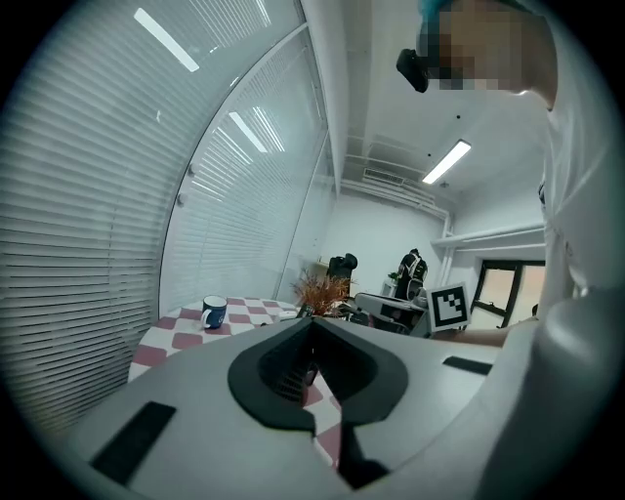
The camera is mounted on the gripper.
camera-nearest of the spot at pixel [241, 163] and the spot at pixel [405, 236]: The spot at pixel [241, 163]
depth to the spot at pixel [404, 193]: 2.95 metres
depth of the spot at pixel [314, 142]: 1.20 metres
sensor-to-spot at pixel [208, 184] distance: 0.44 metres
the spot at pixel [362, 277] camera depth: 3.51 metres
